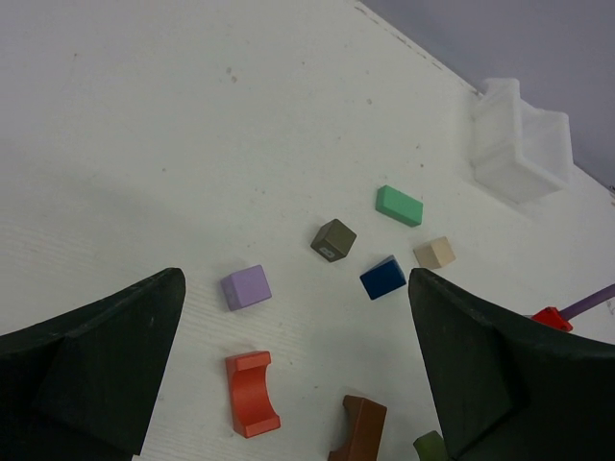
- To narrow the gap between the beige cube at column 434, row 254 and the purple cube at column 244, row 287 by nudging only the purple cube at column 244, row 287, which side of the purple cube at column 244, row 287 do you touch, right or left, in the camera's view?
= left
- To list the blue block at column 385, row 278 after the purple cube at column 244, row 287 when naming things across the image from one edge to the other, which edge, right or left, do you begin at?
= left
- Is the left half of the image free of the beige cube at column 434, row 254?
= yes
